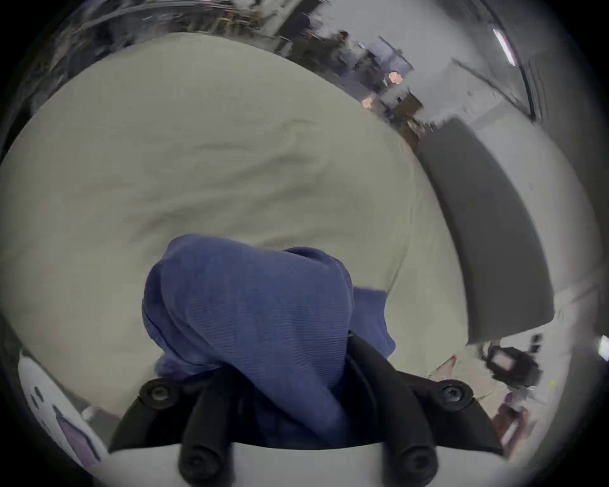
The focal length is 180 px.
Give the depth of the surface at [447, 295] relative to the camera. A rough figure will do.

I'd estimate 0.53 m.

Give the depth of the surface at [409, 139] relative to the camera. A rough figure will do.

I'd estimate 3.37 m.

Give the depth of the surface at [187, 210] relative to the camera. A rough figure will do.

I'd estimate 0.21 m.

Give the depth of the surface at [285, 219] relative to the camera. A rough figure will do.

I'd estimate 0.28 m.

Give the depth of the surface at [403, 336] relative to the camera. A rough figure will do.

I'd estimate 0.33 m.

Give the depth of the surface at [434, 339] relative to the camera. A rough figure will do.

I'd estimate 0.40 m.

